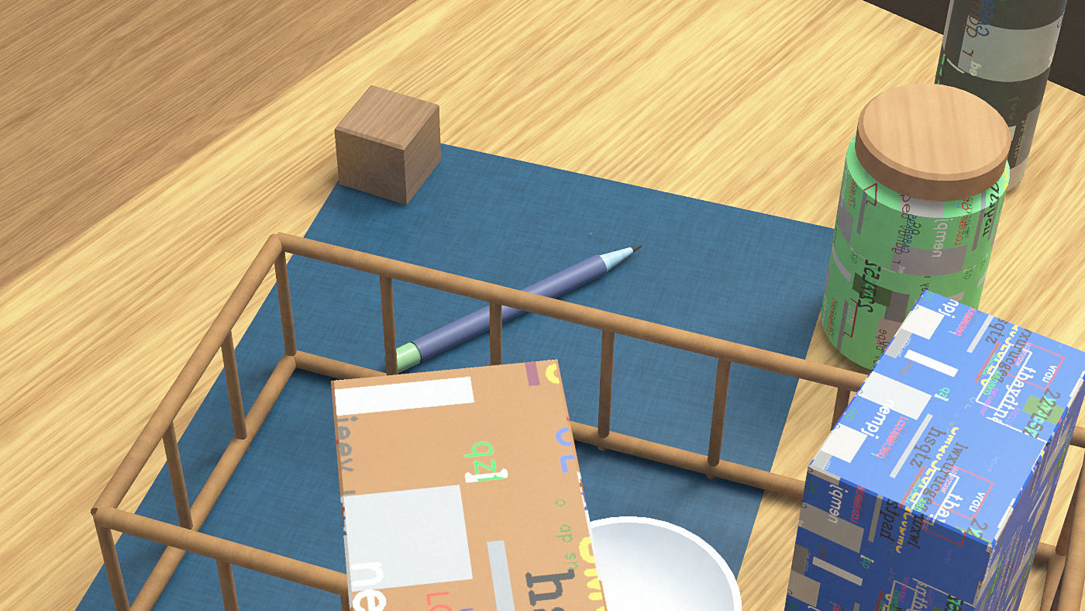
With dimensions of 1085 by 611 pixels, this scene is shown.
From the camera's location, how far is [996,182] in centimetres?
80.1

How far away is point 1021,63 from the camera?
0.892 meters

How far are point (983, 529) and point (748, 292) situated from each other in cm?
31.9

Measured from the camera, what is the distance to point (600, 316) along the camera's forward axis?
0.776 m

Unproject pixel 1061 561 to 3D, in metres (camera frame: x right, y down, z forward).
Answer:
(0.214, 0.106, 0.779)

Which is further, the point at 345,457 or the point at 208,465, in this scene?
the point at 208,465

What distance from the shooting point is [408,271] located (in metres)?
0.795

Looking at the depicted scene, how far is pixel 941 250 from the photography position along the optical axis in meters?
0.804

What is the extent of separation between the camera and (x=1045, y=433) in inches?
24.63

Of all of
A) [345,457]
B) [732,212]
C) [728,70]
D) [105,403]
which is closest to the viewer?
[345,457]

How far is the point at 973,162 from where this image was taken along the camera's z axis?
30.92 inches

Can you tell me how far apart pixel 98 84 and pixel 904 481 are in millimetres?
1688

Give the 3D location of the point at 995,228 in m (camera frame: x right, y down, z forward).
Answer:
(0.196, -0.033, 0.818)

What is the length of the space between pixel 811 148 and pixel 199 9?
1411 mm

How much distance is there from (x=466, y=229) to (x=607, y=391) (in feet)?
0.532

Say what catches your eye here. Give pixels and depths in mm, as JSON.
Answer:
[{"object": "jar", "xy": [913, 212], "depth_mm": 792}]

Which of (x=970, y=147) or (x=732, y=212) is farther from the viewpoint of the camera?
(x=732, y=212)

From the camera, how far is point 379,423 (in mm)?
457
